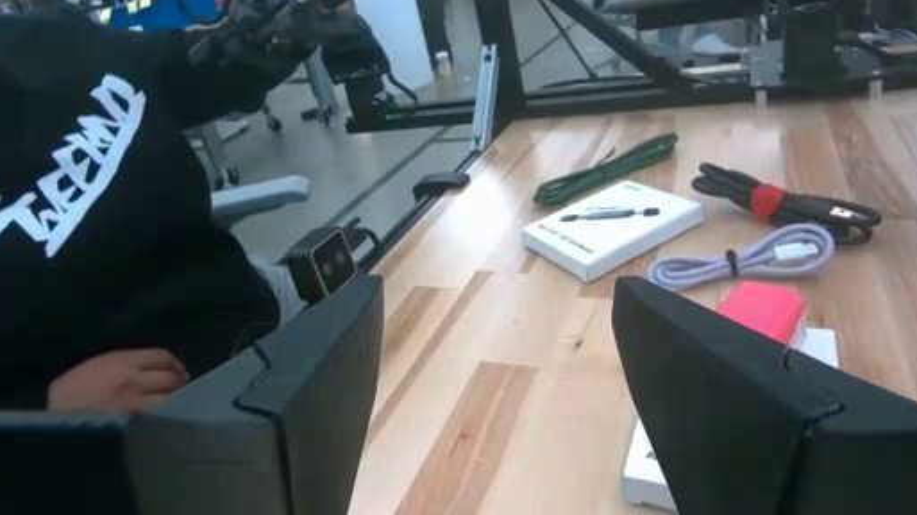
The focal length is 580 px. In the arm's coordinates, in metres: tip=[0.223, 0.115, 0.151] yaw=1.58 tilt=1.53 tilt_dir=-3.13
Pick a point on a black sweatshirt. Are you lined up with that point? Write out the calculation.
Black sweatshirt: pixel (56, 258)
Going straight down, the gripper lands: below the picture
Gap right in the picture ≈ -0.310 m
Gap up in the picture ≈ 0.271 m
Picture right, in the arm's axes = (cos(yaw), sin(yaw)) = (cos(1.58), sin(1.58)) = (-0.009, 1.000)
Picture up, in the arm's axes = (-sin(yaw), cos(yaw)) = (-1.000, -0.009)
Move = gap right × picture right + gap up × picture up = -0.310 × (-0.009, 1.000) + 0.271 × (-1.000, -0.009) = (-0.268, -0.312) m
Goal = tip + move = (0.223, 0.115) + (-0.268, -0.312) = (-0.045, -0.197) m
Distance to move = √((-0.268)² + (-0.312)²) = 0.411 m
Lined up (within 0.02 m)? 0.411 ≥ 0.02, so no
